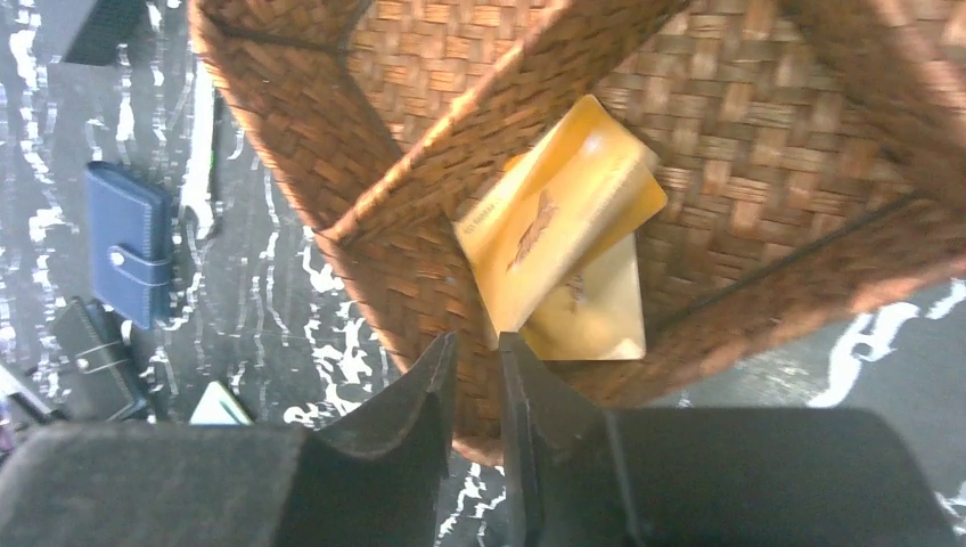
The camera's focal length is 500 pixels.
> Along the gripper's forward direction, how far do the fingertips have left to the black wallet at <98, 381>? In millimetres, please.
123 millimetres
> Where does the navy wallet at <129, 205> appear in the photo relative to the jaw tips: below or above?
above
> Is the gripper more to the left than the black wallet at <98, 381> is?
no
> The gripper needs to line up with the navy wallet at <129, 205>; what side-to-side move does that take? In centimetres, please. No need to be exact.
23 centimetres left
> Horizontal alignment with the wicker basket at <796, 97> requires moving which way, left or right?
right
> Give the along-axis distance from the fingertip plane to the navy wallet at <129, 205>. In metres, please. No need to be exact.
0.17 metres
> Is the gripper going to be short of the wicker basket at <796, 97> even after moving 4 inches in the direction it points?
no
